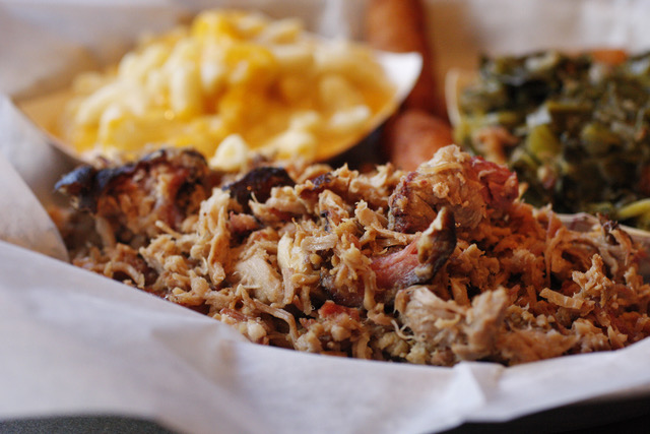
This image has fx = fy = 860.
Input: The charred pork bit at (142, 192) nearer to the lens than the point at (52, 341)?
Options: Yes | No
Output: No
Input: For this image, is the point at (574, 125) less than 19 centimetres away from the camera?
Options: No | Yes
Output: No
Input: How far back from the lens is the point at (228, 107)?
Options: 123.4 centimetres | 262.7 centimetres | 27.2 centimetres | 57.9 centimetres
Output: 27.2 centimetres
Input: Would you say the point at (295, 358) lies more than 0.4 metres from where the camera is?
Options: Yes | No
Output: No
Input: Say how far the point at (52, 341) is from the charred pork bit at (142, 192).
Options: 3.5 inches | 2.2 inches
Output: 2.2 inches
